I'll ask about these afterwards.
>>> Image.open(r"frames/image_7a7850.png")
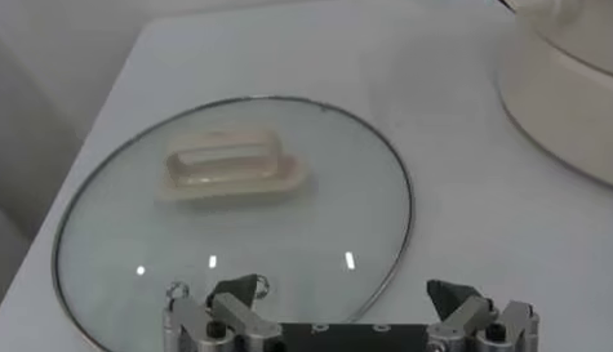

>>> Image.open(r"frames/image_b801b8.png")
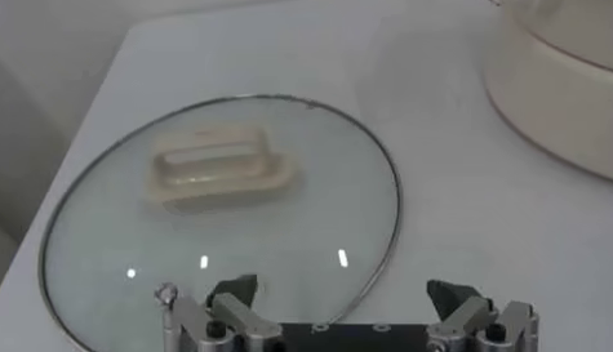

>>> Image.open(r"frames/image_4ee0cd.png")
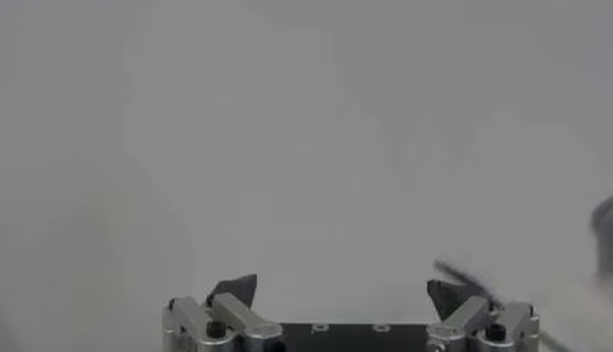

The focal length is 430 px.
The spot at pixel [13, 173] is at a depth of 523 millimetres.
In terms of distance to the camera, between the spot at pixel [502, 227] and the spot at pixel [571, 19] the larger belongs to the spot at pixel [502, 227].
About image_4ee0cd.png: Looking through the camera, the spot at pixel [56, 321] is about 591 millimetres away.
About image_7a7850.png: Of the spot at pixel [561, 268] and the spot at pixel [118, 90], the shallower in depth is the spot at pixel [561, 268].
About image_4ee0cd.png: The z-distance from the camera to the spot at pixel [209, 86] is 497 millimetres.
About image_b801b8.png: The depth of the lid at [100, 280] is 306 millimetres.
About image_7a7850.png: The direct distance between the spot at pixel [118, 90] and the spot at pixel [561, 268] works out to 482 millimetres.
